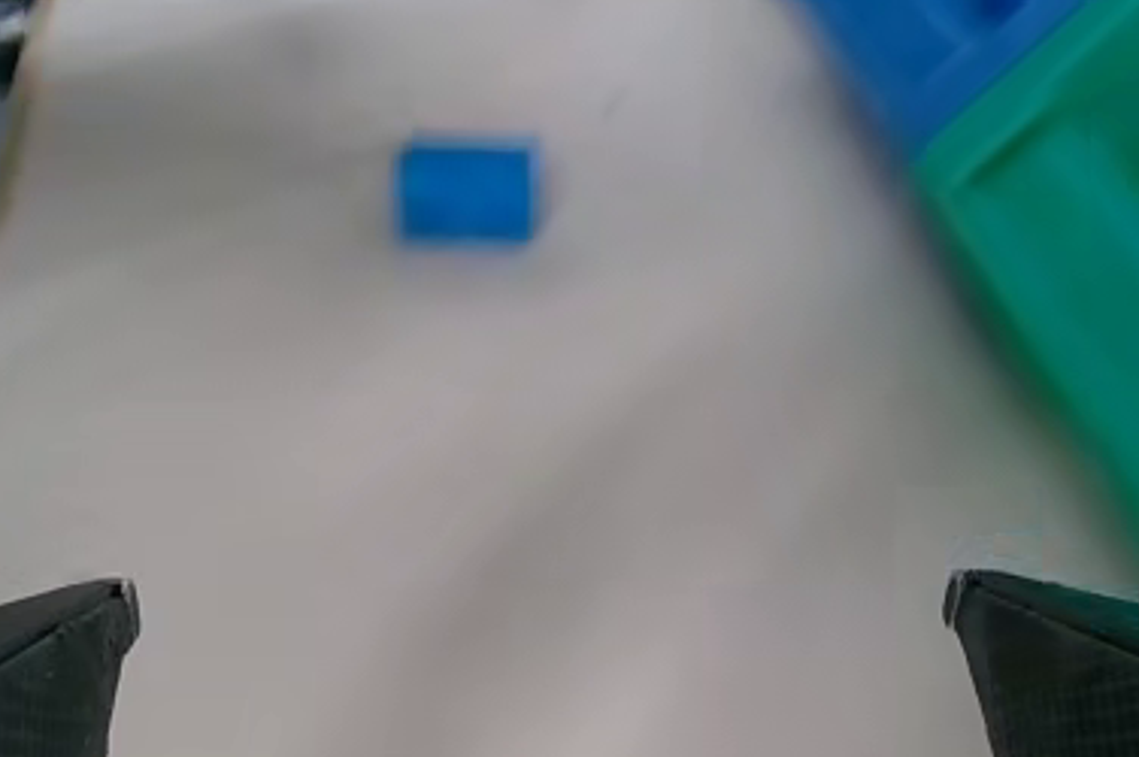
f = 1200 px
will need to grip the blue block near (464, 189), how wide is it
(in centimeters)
3.1
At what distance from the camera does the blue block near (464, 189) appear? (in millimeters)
258
